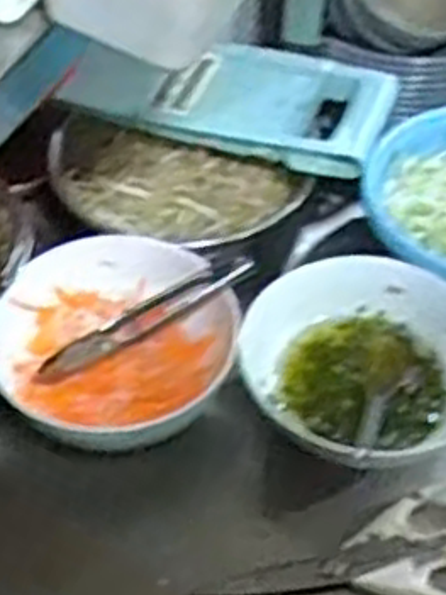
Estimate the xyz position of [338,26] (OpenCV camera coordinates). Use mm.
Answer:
(99, -234, 947)

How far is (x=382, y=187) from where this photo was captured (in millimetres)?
867

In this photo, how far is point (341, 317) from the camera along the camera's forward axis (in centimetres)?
83.0

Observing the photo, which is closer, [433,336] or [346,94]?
[433,336]

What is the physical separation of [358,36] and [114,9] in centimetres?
50.5

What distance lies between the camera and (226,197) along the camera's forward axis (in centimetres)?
91.3

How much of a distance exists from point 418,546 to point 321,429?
3.99 inches

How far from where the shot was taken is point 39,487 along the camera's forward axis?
0.909 m

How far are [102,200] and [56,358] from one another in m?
0.174

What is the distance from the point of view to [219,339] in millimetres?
797

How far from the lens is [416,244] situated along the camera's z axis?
0.847 m

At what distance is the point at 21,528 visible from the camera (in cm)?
94.9

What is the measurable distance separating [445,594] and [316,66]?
0.436 metres

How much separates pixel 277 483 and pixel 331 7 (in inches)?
16.26

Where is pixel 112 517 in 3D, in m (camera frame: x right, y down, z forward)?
(-0.096, 0.193, 0.936)

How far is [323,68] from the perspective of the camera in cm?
90.1

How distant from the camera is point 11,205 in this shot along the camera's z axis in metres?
0.860

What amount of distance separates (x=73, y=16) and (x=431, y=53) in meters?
0.504

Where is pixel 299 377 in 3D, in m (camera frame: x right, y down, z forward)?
(0.055, 0.059, 0.797)

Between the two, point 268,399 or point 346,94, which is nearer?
point 268,399
